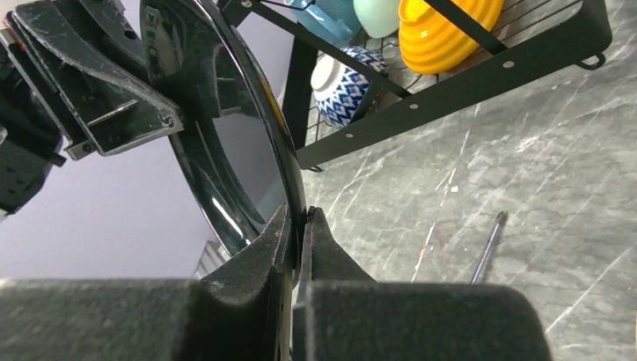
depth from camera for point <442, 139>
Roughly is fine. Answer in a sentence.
The estimated depth of point <442, 139> from the camera is 403 mm.
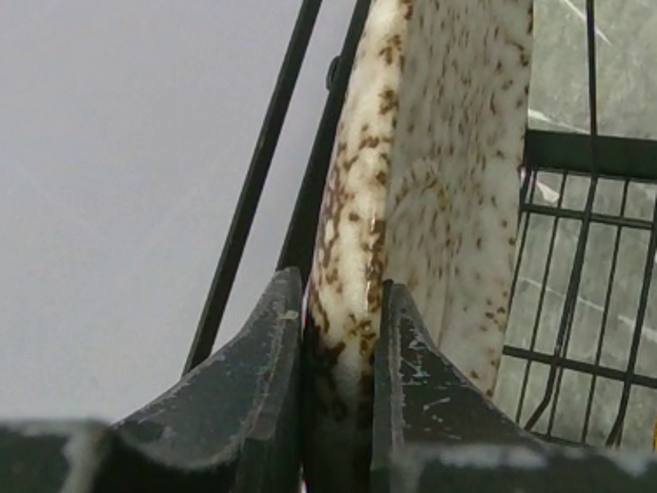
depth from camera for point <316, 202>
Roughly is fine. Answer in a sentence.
The estimated depth of point <316, 202> from the camera is 233 mm.
